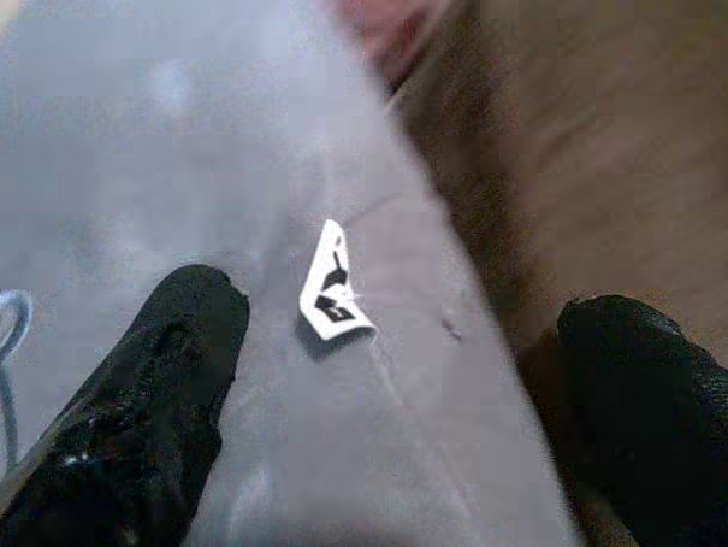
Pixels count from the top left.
Question: Looking from the camera, how much further away is pixel [164, 283] than pixel [196, 500]? Roughly is fine. Answer in a sentence.
Answer: Pixel [164, 283] sits 0.03 meters further back.

Question: The small white tag seen at [331, 296] closer than 0.2 meters to the lens?
Answer: yes

Question: Guess how far pixel [166, 280] is from the lens. Roughly is fine. Answer in a sentence.
Answer: That's 0.10 meters.

Question: How far back from the lens is pixel [590, 365]? Roughly is fine. Answer in a sentence.
Answer: It's 0.08 meters away.

